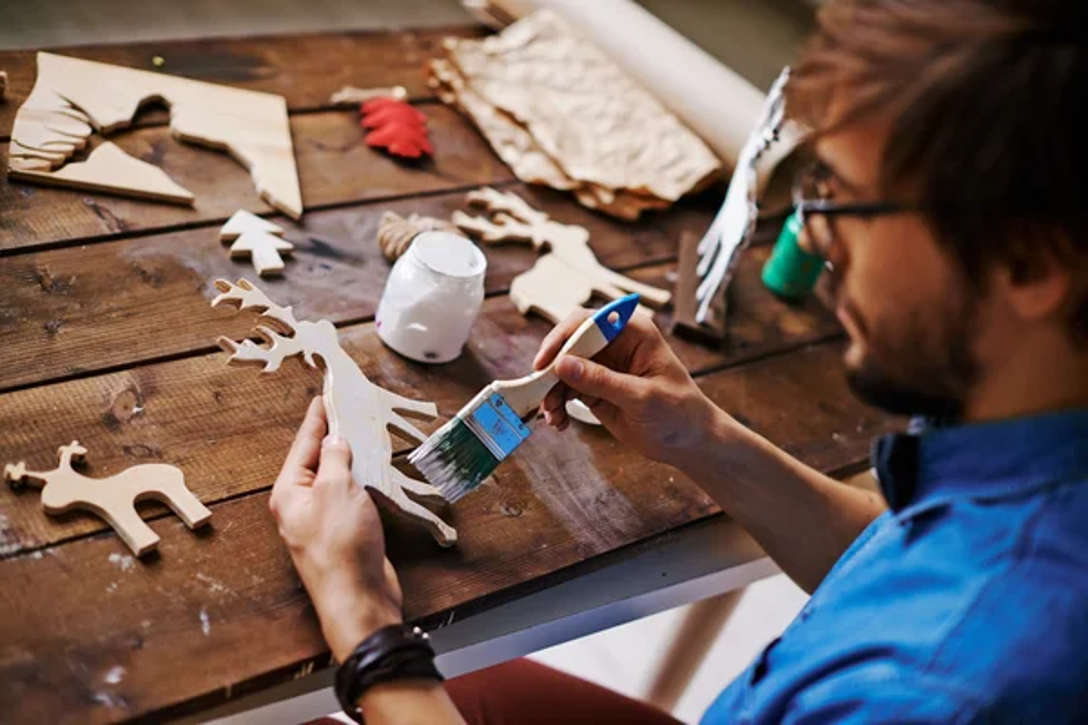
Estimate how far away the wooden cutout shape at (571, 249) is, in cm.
137.9
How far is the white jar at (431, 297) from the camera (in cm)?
111.4
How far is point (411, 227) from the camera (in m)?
1.275
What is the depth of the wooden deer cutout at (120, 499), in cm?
86.0
